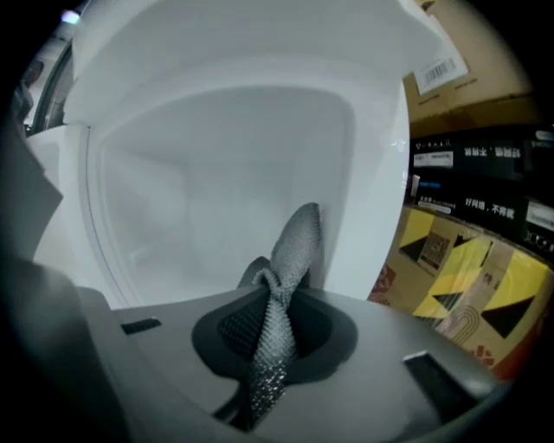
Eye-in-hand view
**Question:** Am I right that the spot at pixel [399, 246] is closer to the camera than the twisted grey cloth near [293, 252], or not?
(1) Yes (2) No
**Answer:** (2)

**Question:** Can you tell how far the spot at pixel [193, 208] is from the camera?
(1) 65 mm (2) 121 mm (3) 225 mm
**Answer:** (3)

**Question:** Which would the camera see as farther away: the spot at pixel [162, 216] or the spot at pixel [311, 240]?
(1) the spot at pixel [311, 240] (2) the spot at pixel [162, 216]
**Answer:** (2)

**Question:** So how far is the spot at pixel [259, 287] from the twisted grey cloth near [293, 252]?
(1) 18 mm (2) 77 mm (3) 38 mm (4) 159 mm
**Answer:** (3)

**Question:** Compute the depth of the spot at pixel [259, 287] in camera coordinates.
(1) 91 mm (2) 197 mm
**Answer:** (1)

